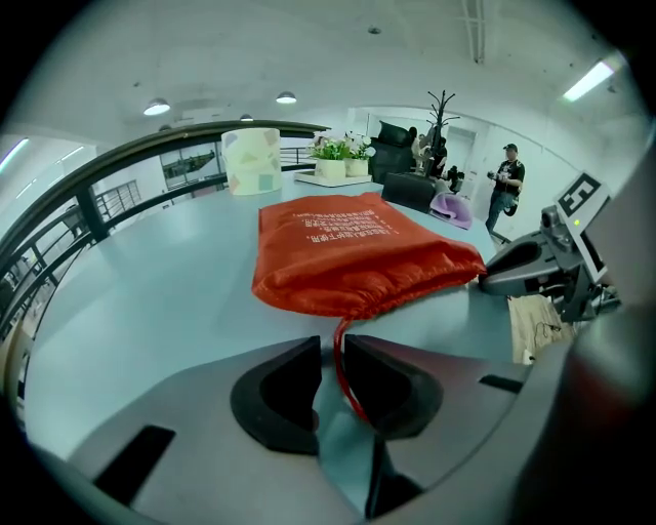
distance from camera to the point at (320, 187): 20 in.
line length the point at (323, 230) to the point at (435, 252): 5 in.
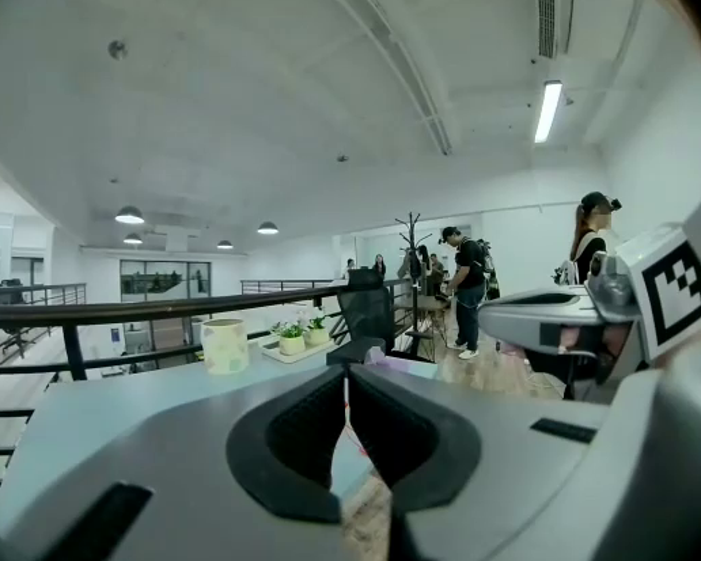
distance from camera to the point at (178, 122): 77 in.
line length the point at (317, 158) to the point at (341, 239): 84 in.
